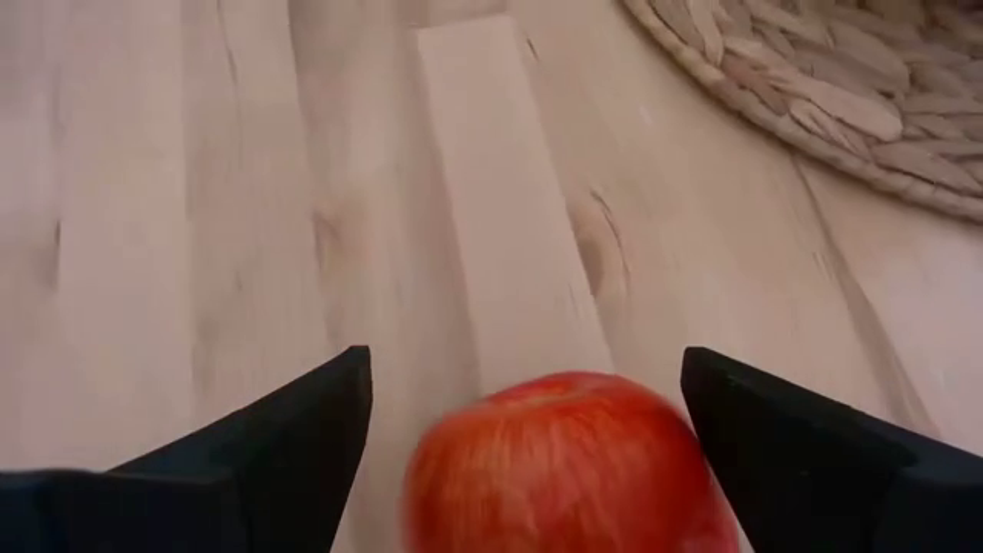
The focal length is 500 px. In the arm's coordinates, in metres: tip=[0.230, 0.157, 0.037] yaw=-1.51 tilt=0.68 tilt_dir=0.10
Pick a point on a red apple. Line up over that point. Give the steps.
Red apple: at (569, 460)
Going straight down, the gripper lands at: (525, 392)
Offset right in the image ≈ 0.004 m
Offset up in the image ≈ -0.019 m
Image right, in the arm's axes = (cos(yaw), sin(yaw)) = (cos(-1.51), sin(-1.51)) = (0.061, -0.998)
Image up, in the arm's axes = (-sin(yaw), cos(yaw)) = (0.998, 0.061)
Move = offset right × image right + offset up × image up = 0.004 × (0.061, -0.998) + (-0.019) × (0.998, 0.061) = (-0.019, -0.005) m
Target = tip + move = (0.230, 0.157) + (-0.019, -0.005) = (0.211, 0.152) m
Distance to move = √((-0.019)² + (-0.005)²) = 0.01965 m
Lined up before the move (within 0.02 m)? 0.01965 < 0.02, so yes
